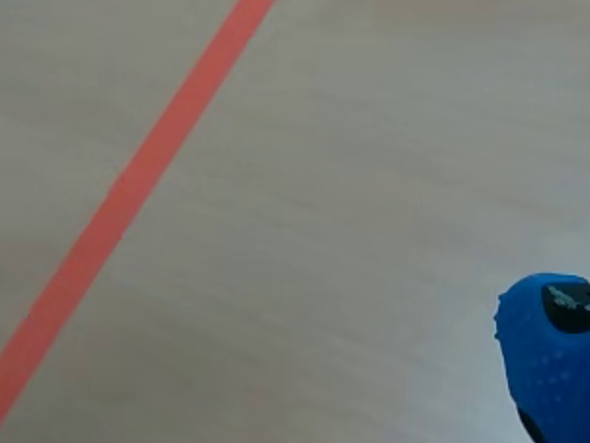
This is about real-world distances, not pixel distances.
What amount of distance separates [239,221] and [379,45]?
0.400 ft

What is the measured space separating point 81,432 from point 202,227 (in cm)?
10.7

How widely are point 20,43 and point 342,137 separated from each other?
8.25 inches

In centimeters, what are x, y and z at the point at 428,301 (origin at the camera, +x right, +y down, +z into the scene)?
(5.4, 3.3, 31.5)

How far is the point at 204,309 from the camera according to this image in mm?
330

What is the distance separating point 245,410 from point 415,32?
0.703 ft

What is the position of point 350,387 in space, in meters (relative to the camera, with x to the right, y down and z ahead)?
(0.022, 0.066, 0.299)

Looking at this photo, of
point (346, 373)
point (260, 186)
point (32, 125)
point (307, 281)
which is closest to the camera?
point (346, 373)

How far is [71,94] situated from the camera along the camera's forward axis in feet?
1.370

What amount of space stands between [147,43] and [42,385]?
202mm

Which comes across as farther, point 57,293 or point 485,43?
point 485,43

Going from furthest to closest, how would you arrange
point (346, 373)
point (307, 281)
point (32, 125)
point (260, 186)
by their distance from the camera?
point (32, 125) → point (260, 186) → point (307, 281) → point (346, 373)

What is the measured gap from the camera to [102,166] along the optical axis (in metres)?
0.385

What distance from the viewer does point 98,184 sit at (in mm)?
379

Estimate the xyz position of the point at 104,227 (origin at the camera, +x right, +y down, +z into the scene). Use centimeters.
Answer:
(-9.1, 0.3, 36.4)

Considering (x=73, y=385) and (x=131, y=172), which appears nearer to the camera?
(x=73, y=385)

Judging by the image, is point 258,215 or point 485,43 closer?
point 258,215

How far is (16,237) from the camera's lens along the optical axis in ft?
1.209

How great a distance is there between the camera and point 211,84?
1.324ft

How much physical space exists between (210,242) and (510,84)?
16.0 centimetres

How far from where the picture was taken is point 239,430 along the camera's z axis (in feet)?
0.974

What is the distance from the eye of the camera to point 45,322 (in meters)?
0.339

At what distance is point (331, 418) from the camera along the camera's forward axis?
29.4cm
